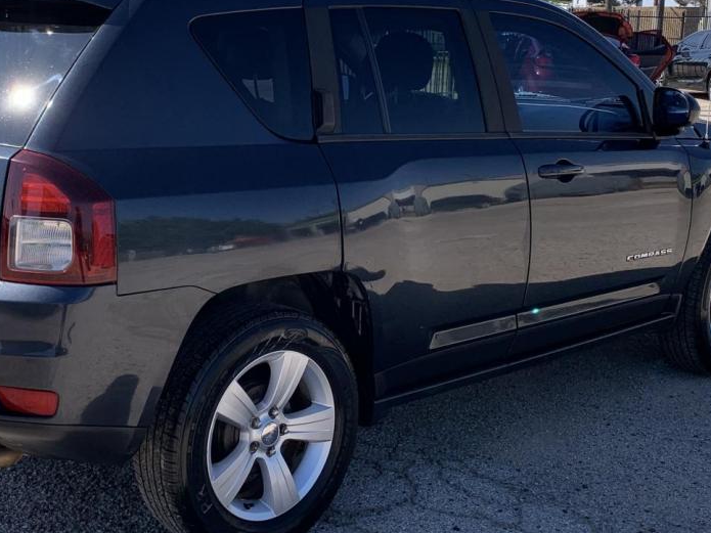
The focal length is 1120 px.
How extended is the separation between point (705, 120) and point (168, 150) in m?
3.08

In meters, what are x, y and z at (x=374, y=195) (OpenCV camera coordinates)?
(0.06, -0.23, 3.58)

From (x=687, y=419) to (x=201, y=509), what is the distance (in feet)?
7.91

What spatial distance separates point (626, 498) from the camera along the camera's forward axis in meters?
4.01

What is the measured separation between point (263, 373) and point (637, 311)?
2057mm

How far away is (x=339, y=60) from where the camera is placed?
3.67 metres

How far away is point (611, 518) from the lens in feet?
12.6

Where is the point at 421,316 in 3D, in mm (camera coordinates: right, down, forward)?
(222, 167, 3816)

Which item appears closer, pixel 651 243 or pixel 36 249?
pixel 36 249

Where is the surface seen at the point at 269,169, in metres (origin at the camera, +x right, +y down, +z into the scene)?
(-0.26, -0.29, 3.32)

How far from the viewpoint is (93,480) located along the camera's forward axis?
394 cm

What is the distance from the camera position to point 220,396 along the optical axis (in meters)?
3.23

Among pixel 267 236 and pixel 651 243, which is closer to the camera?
pixel 267 236

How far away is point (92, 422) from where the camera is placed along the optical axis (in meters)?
3.02

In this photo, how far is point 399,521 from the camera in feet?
12.3

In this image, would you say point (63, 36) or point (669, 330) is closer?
point (63, 36)

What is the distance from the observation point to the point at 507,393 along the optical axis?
503 cm

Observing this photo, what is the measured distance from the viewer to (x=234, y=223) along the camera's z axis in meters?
3.19

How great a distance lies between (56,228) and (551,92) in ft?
7.67

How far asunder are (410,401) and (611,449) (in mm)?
995

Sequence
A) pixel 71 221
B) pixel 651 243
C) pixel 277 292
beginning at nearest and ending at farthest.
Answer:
pixel 71 221 → pixel 277 292 → pixel 651 243

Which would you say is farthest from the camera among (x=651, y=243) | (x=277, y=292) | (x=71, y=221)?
(x=651, y=243)

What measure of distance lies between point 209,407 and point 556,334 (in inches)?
68.3
